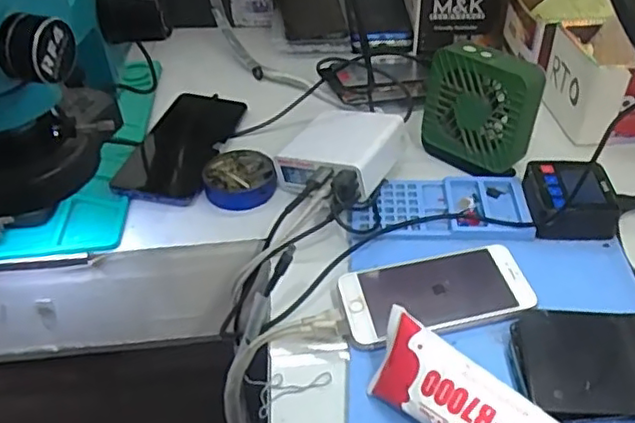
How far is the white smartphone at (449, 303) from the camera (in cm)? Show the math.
Edges: (344, 317), (525, 275)
Actual size across the line of sight ~ 13.4 cm
Size in the image = sqrt((525 - 344)**2 + (317 - 275)**2) = 186 px
Focal length ~ 620 px
Depth = focal length * actual size / size in the image = 620 * 13.4 / 186 = 44.7 cm
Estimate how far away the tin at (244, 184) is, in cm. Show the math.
Edges: (202, 182), (277, 182)
Actual size across the line of sight ~ 6.6 cm
Size in the image = 277 - 202 = 75 px
Depth = focal length * actual size / size in the image = 620 * 6.6 / 75 = 54.6 cm
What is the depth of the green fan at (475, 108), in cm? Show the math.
Edges: (498, 49), (465, 171)
Actual size across the line of sight ~ 11.3 cm
Size in the image = sqrt((498 - 465)**2 + (171 - 49)**2) = 126 px
Depth = focal length * actual size / size in the image = 620 * 11.3 / 126 = 55.6 cm
